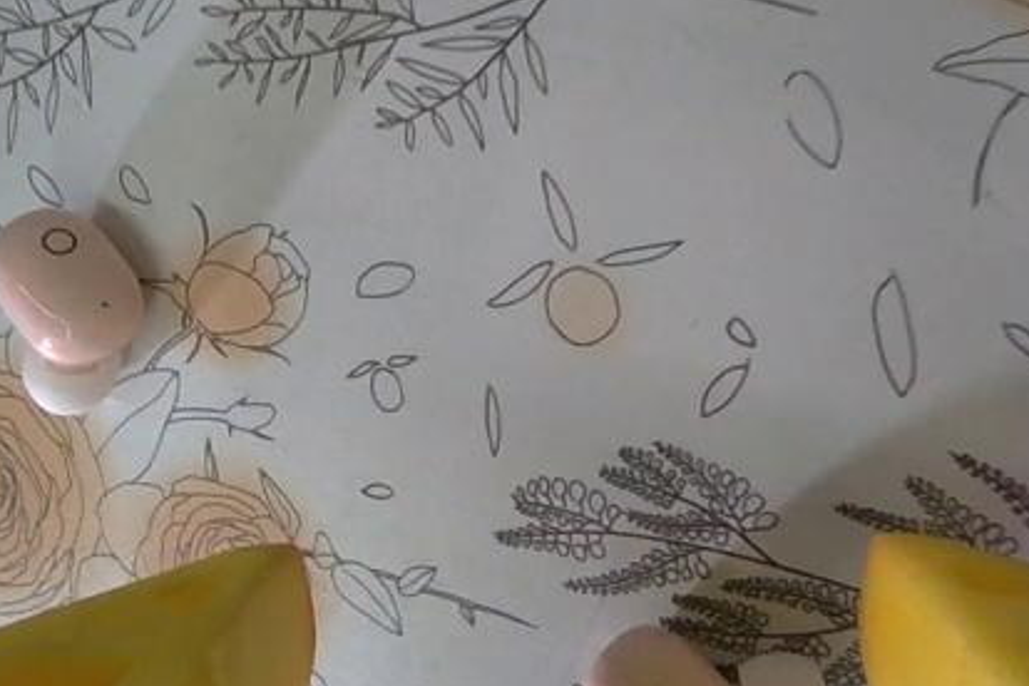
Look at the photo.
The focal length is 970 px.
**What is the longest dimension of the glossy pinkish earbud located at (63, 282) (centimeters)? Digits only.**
2.6

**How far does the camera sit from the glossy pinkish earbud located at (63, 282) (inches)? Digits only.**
4.8

